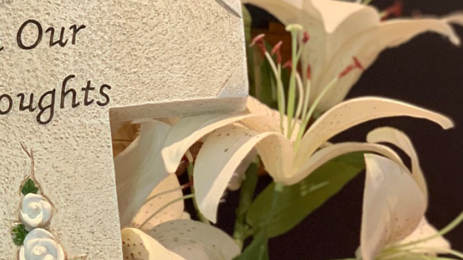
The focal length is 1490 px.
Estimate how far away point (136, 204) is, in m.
0.799
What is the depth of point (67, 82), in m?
0.769
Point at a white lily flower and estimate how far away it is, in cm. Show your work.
Pixel: (276, 134)
Edges: (162, 157), (447, 117)
Size in pixels = √((447 − 162)² + (157 − 117)²) = 288 px
Real size ≈ 15.4 cm
Distance from the camera = focal length × real size ÷ size in pixels = 1490 × 15.4 ÷ 288 = 79.7 cm
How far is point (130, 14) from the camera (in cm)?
76.6
